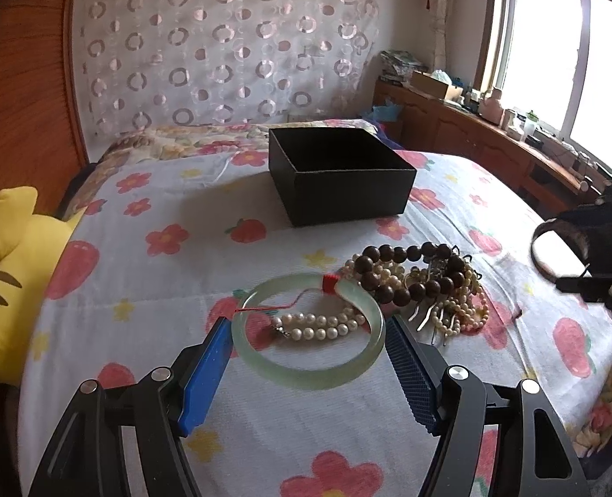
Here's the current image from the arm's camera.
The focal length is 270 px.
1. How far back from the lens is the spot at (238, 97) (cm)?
175.6 cm
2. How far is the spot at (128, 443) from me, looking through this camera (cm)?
9.9 cm
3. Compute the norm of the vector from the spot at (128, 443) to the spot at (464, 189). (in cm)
47.9 cm
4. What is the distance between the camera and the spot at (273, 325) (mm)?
172 mm
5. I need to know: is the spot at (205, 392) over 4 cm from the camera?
yes
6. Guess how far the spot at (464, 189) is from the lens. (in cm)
35.9 cm
